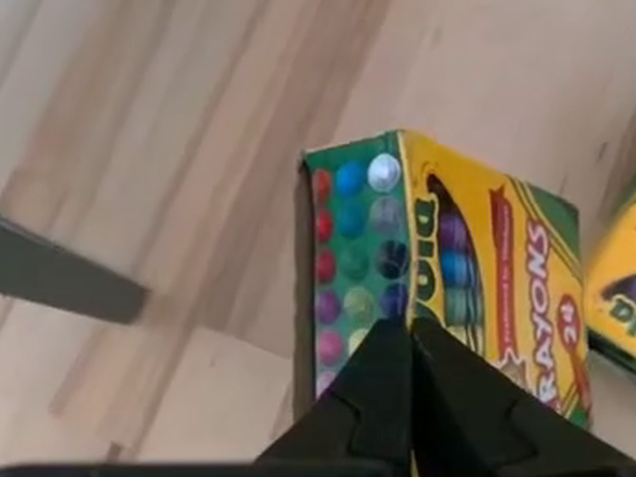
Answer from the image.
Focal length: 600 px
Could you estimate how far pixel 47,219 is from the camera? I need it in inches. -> 9.9 inches
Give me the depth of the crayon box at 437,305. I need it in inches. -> 4.5 inches
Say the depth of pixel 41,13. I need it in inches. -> 10.8 inches
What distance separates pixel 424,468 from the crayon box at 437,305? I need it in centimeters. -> 3.5 centimeters
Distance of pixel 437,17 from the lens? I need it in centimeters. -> 25.3 centimeters
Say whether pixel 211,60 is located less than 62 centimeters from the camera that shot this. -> yes
